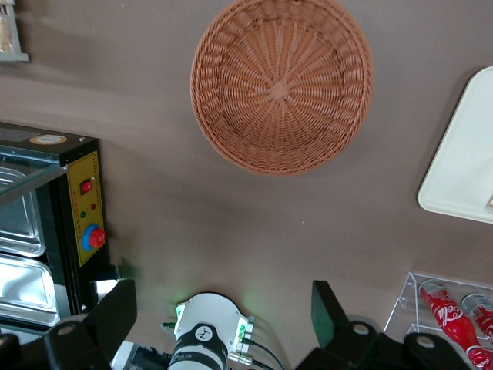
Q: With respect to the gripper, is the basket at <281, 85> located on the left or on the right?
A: right
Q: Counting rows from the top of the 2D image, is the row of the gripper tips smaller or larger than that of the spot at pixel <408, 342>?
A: smaller
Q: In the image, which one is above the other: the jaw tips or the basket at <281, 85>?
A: the basket at <281, 85>
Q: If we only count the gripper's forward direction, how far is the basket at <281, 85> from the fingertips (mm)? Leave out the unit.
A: 395
